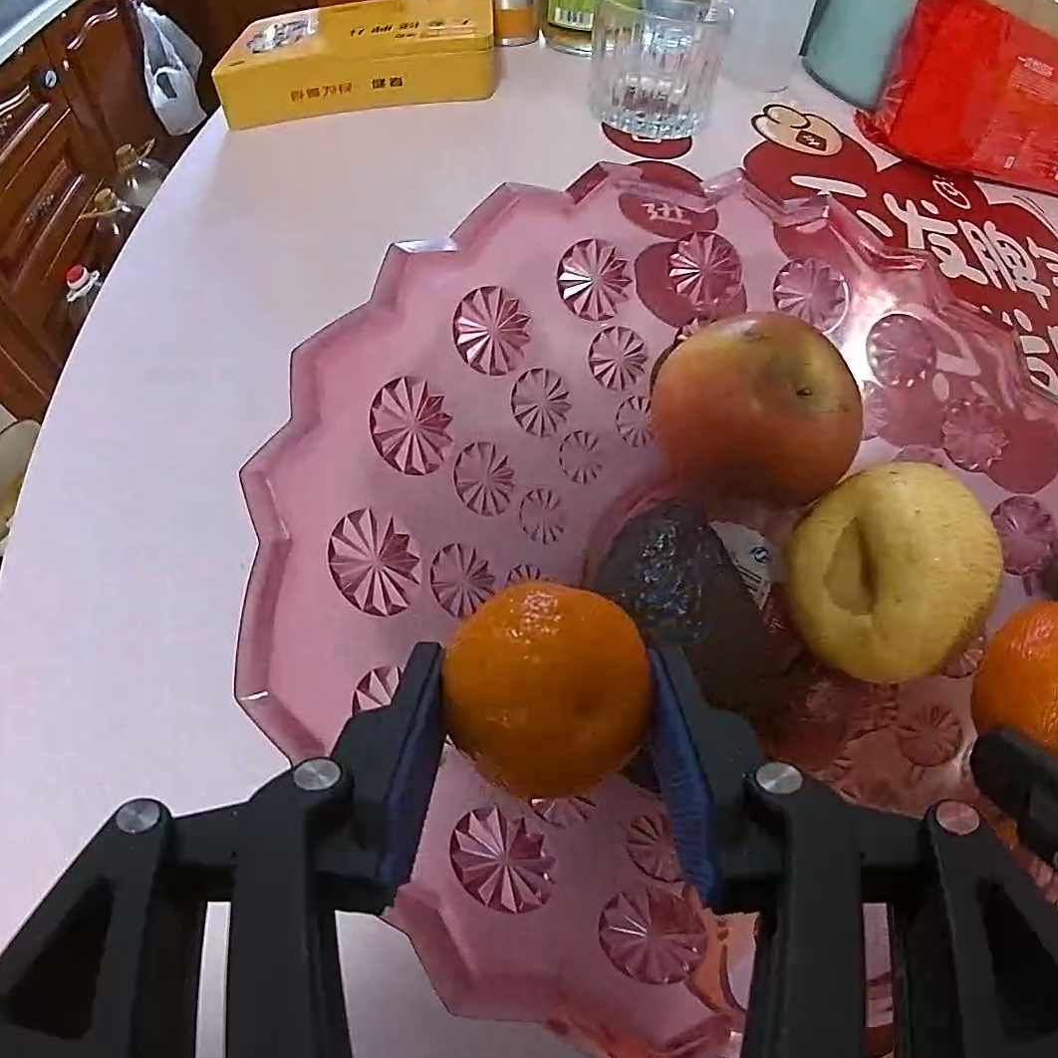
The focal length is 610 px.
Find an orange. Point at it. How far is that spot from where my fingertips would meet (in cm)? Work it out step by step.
Where the fingertips would meet: at (536, 667), depth ≈ 13.1 cm
Orange: at (545, 686), depth ≈ 9.8 cm
Ahead = object depth − fingertip depth = 9.8 − 13.1 = -3.3 cm
Right of the fingertips ≈ 0.1 cm
Down from the fingertips ≈ -0.5 cm
Total distance = √(ahead² + right² + down²) = √((-3.3)² + 0.1² + (-0.5)²) = 3.3 cm
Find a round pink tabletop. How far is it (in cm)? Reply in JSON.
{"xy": [162, 389], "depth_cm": 23.1}
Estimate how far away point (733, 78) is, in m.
0.36
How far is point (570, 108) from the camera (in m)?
0.33
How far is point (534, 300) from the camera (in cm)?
19.9
